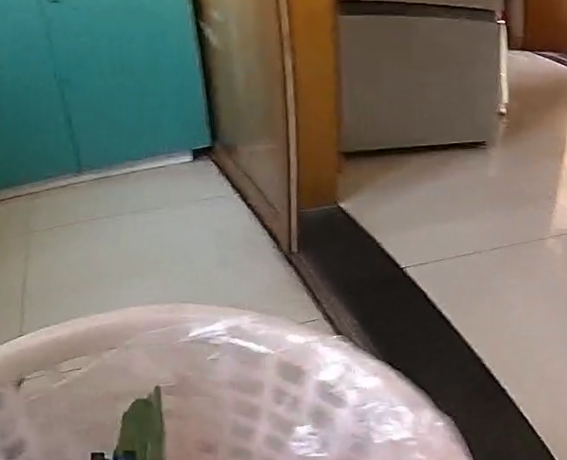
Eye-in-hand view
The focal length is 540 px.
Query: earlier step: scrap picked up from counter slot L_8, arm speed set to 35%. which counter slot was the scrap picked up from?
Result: the scrap was picked up from counter slot L_8.
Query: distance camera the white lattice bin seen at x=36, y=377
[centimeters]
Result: 25.1 centimeters.
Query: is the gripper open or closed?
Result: can't tell, no gripper clearly in view
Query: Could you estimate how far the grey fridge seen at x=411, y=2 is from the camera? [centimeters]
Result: 155.5 centimeters.
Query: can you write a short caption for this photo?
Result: a plastic-lined bin with a bit of green in it, by a doorway with a dark threshold strip on a tiled floor.
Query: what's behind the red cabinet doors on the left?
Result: the cabinet doors on the left are actually teal, and they're closed so you can't see what's behind them.
